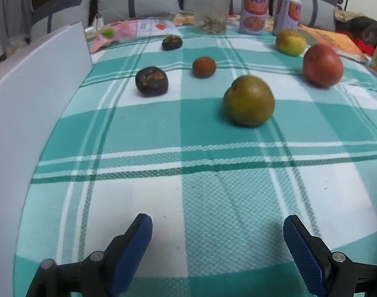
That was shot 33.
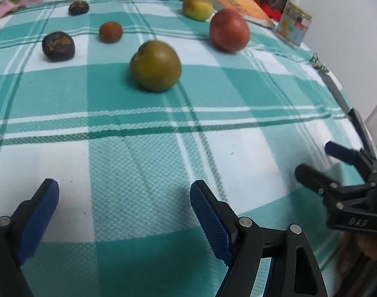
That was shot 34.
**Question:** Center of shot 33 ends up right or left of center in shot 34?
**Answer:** Left

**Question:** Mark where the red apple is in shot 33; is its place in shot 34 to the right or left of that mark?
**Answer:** Left

